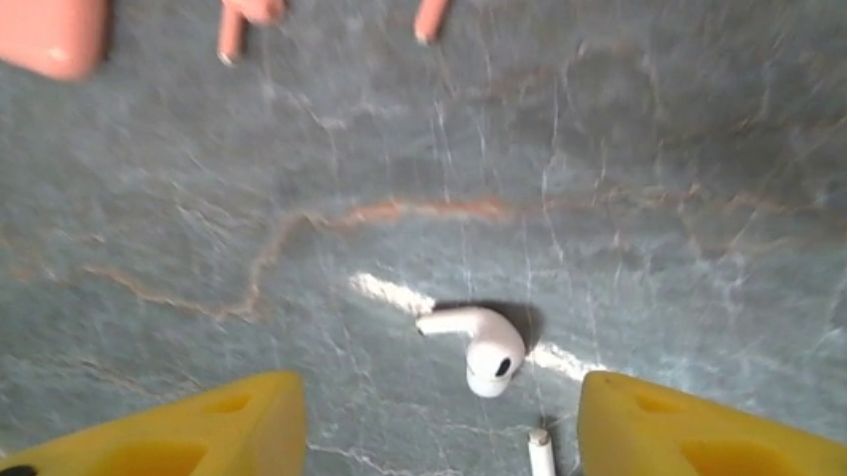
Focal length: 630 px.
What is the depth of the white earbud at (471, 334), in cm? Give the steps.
Actual size ≈ 2.5 cm
Edge pixels: (450, 310), (510, 378)
Size in pixels = √((510 - 450)² + (378 - 310)²) = 91 px
Depth = focal length × actual size / size in pixels = 630 × 2.5 / 91 = 17.3 cm
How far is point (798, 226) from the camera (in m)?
0.141
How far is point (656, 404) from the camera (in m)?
0.078
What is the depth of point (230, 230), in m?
0.220
